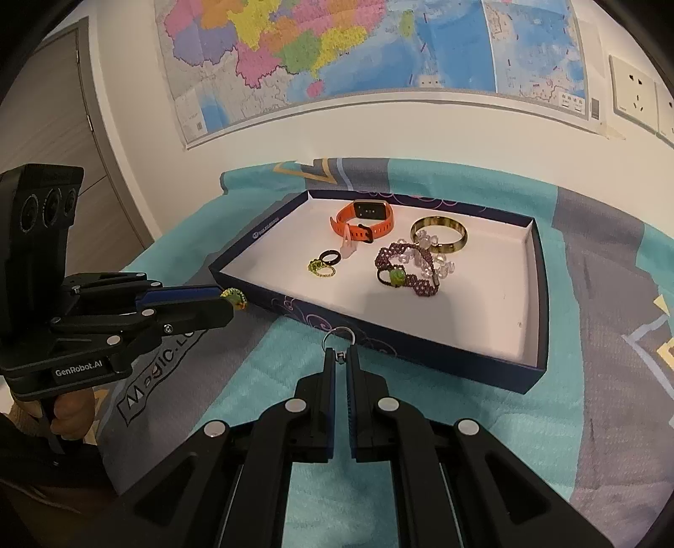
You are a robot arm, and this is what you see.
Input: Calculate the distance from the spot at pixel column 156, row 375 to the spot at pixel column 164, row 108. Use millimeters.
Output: 804 millimeters
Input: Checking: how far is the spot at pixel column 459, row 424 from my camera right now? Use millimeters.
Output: 64 millimeters
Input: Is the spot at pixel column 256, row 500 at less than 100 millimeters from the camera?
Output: yes
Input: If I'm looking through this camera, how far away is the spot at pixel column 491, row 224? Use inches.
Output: 9.3 inches
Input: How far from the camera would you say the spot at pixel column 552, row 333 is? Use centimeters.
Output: 14.6 centimeters
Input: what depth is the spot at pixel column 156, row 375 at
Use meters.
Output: 0.188 meters
